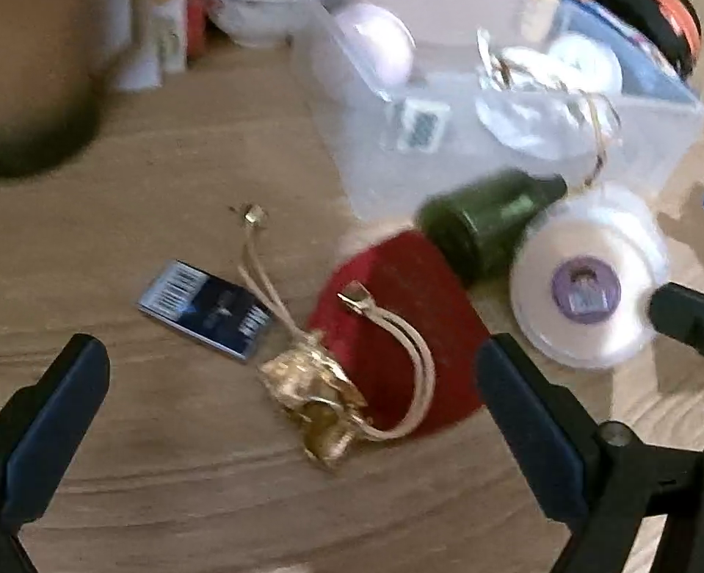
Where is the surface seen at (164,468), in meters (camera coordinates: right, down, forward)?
(-0.058, 0.062, 0.130)

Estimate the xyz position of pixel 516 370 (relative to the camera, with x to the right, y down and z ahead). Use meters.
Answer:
(0.038, 0.020, 0.098)

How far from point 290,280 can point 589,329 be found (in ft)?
0.401

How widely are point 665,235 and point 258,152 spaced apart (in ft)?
0.889

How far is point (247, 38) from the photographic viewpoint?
28.9cm

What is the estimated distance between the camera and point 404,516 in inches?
5.34

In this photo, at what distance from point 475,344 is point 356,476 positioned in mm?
63

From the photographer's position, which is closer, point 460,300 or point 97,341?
point 97,341

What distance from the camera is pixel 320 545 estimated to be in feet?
0.413

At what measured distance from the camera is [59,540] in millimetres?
105

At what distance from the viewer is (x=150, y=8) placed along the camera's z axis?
0.699 ft

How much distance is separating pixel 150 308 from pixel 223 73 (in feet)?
0.645

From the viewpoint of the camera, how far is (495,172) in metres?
0.211

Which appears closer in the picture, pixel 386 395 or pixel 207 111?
pixel 386 395

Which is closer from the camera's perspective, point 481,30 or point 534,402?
point 534,402

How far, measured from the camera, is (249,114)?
0.251 metres

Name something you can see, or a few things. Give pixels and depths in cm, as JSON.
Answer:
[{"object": "tan mug", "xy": [30, 53], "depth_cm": 14.2}, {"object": "red round disc", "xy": [404, 325], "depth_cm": 14.2}, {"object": "small dark blue card", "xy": [210, 310], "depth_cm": 16.1}, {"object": "wooden desk", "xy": [147, 508], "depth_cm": 12.1}, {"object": "crumpled gold charm", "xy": [316, 398], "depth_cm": 13.7}]

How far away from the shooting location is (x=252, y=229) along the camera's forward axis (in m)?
0.197
